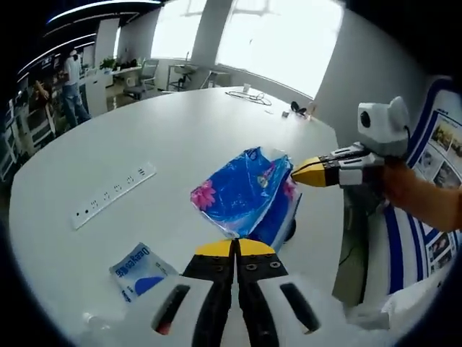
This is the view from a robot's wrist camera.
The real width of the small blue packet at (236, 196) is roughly 3 in.
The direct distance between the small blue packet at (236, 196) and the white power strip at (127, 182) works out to 13 in.
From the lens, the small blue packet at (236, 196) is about 6 in away.
